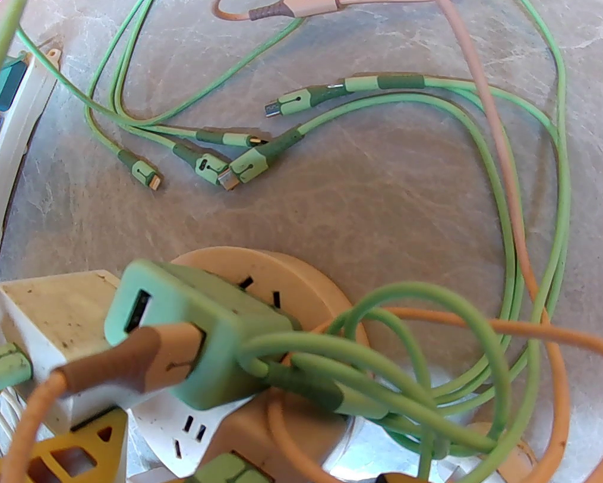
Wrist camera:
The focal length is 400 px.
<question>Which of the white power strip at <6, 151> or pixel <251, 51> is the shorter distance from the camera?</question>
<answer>Pixel <251, 51></answer>
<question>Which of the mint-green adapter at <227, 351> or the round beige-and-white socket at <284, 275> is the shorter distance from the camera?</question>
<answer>The mint-green adapter</answer>
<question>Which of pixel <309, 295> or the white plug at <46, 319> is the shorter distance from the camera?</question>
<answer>The white plug at <46, 319></answer>
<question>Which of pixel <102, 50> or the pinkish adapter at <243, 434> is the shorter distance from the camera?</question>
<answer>The pinkish adapter at <243, 434></answer>
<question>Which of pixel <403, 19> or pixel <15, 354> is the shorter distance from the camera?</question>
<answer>Pixel <15, 354></answer>
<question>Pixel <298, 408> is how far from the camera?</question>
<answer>About 9.2 centimetres</answer>
